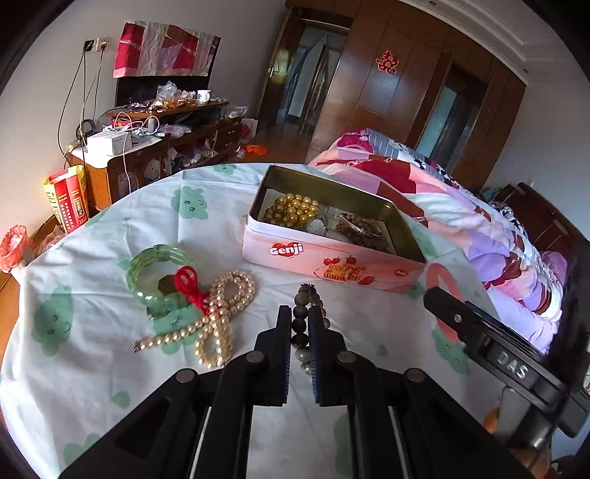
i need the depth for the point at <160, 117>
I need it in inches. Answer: About 35.9 in.
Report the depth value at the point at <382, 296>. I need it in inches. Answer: About 9.1 in.
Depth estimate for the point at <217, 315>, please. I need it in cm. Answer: About 15.3 cm.
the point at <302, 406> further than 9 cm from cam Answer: Yes.
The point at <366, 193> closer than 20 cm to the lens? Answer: No.
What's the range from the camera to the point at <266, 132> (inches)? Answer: About 119.1 in.
